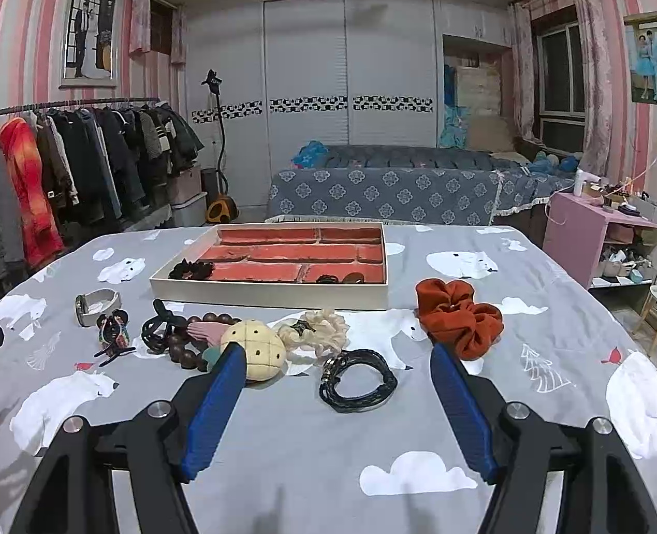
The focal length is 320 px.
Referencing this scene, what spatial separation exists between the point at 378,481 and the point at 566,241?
1868 millimetres

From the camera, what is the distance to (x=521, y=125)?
9.039ft

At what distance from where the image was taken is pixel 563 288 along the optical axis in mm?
364

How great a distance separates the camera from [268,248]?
1.889 feet

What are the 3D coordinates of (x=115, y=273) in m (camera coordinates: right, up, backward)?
(-0.398, -0.013, -0.503)

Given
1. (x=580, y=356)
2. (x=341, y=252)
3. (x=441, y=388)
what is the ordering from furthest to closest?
(x=341, y=252)
(x=580, y=356)
(x=441, y=388)

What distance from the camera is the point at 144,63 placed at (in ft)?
7.698

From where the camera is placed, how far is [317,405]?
24.8 cm

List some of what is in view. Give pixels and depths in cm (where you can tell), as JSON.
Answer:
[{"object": "rust scrunchie", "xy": [459, 316], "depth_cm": 29.4}, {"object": "black cord bracelet", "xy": [357, 380]}, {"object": "cream scrunchie", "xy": [317, 329]}, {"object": "yellow plush hair tie", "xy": [254, 349]}, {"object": "pink shelf", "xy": [615, 241]}]

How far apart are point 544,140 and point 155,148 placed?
378.5 cm

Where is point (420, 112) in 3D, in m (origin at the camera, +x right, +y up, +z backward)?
(1.026, 1.746, -3.207)

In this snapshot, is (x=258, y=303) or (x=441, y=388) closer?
(x=441, y=388)

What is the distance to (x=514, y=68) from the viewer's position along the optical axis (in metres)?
2.624

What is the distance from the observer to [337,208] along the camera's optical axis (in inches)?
66.42

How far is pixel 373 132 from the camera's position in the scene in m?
3.358

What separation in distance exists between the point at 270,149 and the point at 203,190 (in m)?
0.903

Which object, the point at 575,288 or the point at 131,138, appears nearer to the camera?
the point at 575,288

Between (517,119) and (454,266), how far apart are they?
11.354ft
